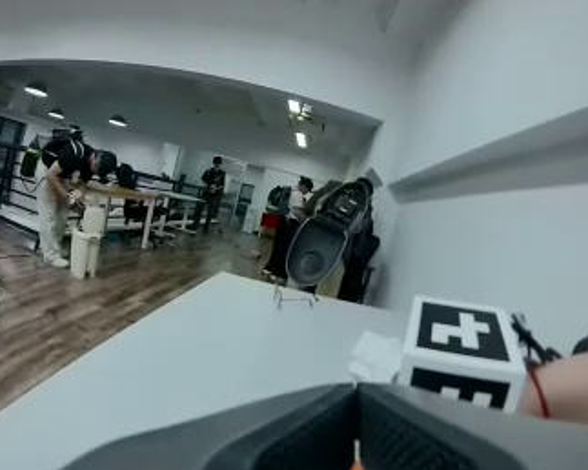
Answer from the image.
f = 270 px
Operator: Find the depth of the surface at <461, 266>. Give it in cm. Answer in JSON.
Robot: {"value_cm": 115.2}
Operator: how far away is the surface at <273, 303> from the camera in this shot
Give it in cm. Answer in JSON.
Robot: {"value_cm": 70.2}
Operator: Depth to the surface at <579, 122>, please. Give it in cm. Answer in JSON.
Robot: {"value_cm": 50.3}
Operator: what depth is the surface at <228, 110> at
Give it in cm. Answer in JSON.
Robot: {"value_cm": 452.7}
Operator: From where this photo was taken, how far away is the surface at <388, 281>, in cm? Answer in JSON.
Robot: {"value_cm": 206.2}
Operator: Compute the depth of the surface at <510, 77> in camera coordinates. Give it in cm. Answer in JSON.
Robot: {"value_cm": 81.4}
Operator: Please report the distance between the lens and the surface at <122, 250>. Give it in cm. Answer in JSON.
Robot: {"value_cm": 313.2}
